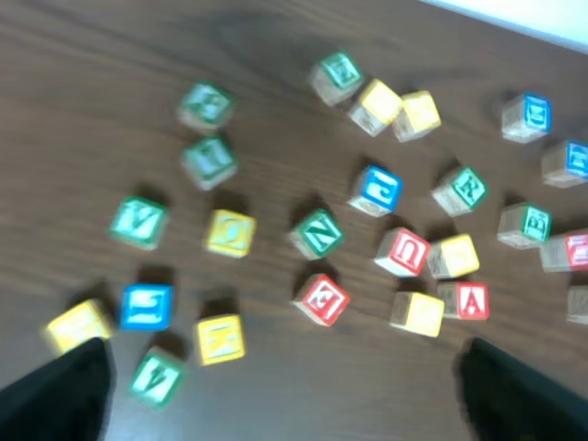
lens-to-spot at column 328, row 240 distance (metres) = 0.318
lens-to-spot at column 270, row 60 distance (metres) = 0.366
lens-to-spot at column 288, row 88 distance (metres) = 0.366
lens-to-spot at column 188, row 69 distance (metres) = 0.346
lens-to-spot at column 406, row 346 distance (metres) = 0.351
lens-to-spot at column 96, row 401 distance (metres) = 0.087
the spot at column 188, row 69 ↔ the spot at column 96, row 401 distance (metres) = 0.316
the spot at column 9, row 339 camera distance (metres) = 0.279
